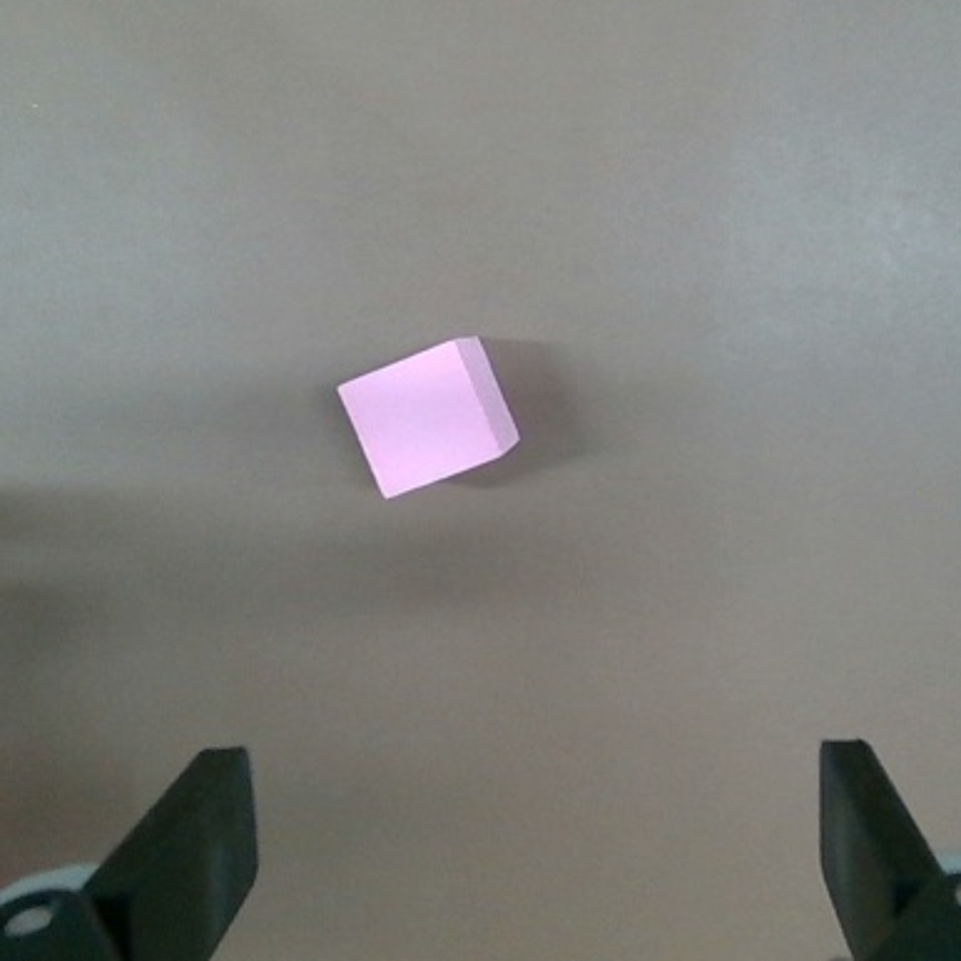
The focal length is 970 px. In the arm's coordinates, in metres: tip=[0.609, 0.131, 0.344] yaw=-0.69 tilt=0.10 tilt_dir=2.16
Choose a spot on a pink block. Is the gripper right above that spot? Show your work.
Pink block: at (429, 414)
Spot straight below the gripper: (641, 460)
Gap right in the picture ≈ -0.096 m
Gap up in the picture ≈ 0.031 m
Picture right, in the arm's axes = (cos(yaw), sin(yaw)) = (cos(-0.69), sin(-0.69)) = (0.771, -0.637)
Picture up, in the arm's axes = (-sin(yaw), cos(yaw)) = (0.637, 0.771)
Move = gap right × picture right + gap up × picture up = -0.096 × (0.771, -0.637) + 0.031 × (0.637, 0.771) = (-0.054, 0.085) m
New position = tip + move = (0.609, 0.131) + (-0.054, 0.085) = (0.555, 0.216) m
Length of the move = √((-0.054)² + 0.085²) = 0.101 m
Lined up (within 0.02 m)? 0.101 ≥ 0.02, so no
